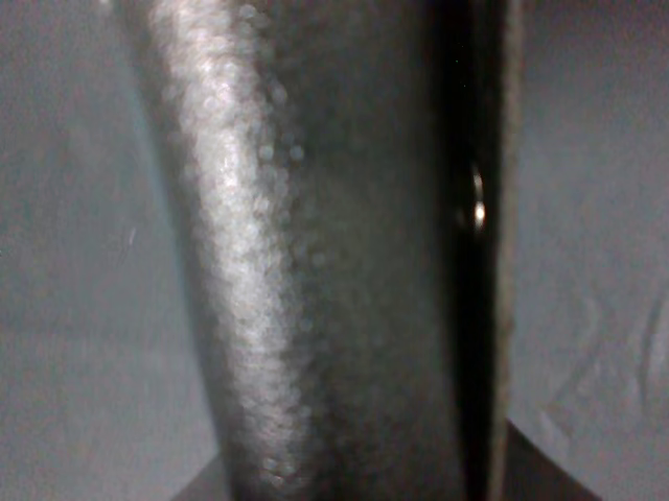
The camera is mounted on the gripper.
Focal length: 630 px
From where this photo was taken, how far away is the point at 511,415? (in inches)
Around 12.4 in.
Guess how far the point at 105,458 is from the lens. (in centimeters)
Estimated at 33.0 cm.
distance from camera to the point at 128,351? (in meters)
Roughly 0.323 m.
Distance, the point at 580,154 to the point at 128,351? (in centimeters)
roughly 24.0 cm
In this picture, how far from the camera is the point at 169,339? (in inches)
Its depth is about 12.6 in.
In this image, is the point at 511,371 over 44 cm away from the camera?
No.
